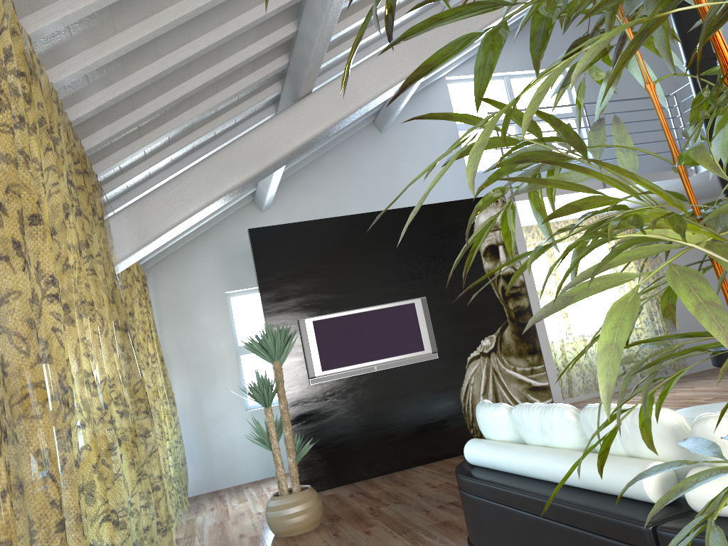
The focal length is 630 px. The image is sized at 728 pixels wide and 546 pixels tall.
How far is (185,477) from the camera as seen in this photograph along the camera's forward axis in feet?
49.3

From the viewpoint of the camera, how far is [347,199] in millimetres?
8308

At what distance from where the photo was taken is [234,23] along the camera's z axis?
367cm

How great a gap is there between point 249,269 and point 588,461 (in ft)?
20.1

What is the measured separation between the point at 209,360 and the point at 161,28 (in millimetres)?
4995

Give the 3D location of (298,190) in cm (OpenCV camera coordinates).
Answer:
(-84, -106, 817)

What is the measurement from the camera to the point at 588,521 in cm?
204

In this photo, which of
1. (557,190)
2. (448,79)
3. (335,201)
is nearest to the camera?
(557,190)

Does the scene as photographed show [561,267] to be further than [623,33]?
Yes

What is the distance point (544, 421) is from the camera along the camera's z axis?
2476 mm

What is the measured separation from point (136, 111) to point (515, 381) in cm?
458

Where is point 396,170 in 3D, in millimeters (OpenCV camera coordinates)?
(439, -1395, 8564)

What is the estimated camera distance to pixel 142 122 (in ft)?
12.9

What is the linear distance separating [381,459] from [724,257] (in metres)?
5.80

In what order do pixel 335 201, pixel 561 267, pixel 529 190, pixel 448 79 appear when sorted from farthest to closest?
pixel 561 267
pixel 448 79
pixel 335 201
pixel 529 190

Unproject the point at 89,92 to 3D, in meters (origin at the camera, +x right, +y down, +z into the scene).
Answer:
(-1.46, -0.96, 3.35)

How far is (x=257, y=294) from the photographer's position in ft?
26.0

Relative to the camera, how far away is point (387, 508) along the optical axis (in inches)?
186

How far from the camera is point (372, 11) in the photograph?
2.53 feet

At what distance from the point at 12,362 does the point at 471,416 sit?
672 cm

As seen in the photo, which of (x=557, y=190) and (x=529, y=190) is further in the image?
(x=557, y=190)

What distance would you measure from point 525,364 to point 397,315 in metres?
1.50

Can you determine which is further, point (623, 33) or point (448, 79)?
point (448, 79)
